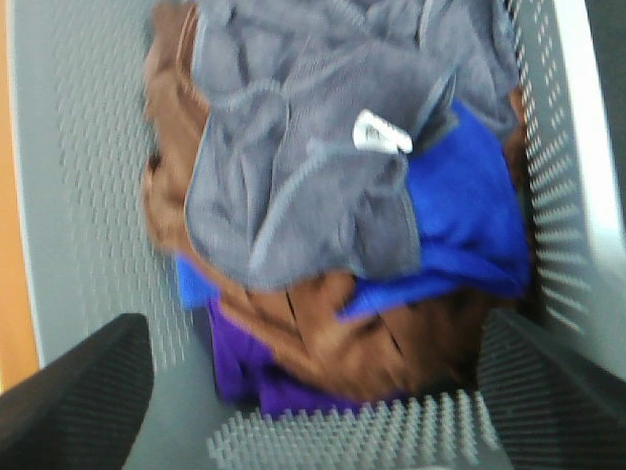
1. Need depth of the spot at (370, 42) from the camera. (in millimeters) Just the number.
281
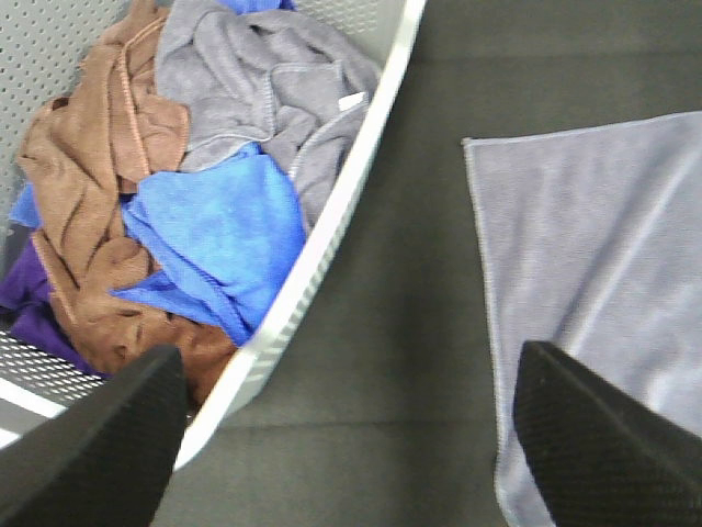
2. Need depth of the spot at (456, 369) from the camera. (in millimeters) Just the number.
449
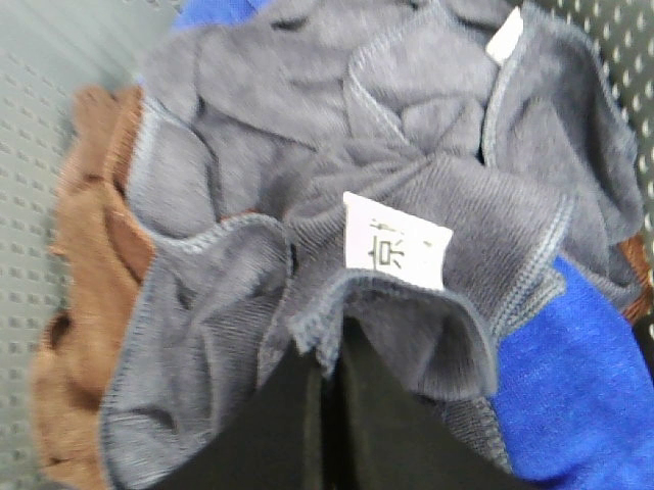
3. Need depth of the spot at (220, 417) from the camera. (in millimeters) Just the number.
173
